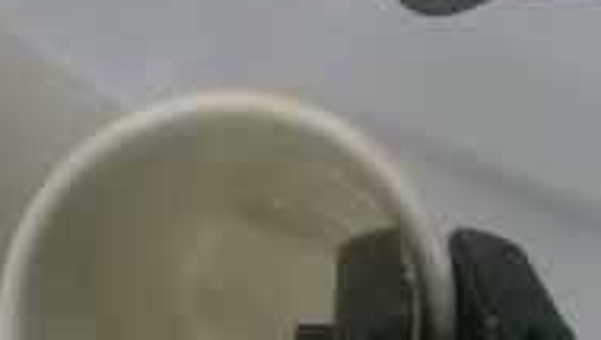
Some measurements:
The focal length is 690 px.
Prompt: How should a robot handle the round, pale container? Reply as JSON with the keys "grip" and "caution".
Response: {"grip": "pinch the rim with one finger inside and one outside", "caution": "close gently and keep it level to avoid chipping or dropping it"}

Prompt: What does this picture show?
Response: A close-up view from above of a cream-coloured cup or bowl on a pale surface, with two dark gripper fingers on either side of its rim.

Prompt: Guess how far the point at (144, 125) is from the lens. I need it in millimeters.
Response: 98

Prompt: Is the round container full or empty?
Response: It looks empty

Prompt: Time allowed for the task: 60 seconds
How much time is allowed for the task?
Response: The task is allowed 60 seconds.

